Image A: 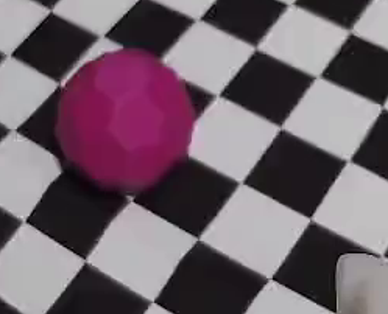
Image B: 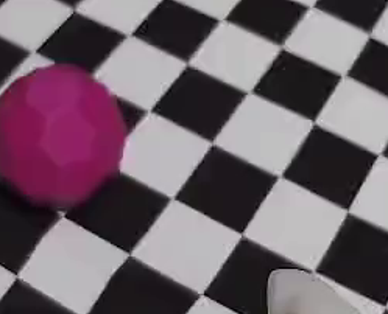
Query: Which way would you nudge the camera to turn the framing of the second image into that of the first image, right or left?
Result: left
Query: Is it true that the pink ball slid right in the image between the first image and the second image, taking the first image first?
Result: no
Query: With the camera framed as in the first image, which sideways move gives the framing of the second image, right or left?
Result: right
